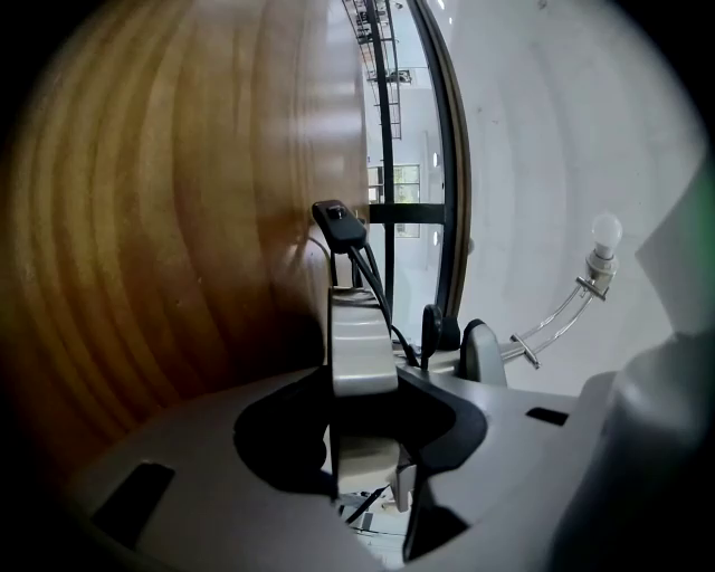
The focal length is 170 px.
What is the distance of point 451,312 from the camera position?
52.4 cm

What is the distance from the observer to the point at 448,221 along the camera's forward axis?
0.441m

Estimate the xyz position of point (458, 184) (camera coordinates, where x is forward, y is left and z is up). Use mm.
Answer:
(393, -286, 288)

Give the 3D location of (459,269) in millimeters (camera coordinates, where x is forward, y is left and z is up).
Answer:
(473, -315, 52)

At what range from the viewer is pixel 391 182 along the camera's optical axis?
460 mm

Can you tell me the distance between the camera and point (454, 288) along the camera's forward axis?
49.6cm

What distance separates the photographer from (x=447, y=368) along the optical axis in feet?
0.394

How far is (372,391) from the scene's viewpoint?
2.75 inches

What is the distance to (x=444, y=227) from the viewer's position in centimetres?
45.5

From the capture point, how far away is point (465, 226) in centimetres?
42.8

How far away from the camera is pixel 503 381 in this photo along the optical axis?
0.097m
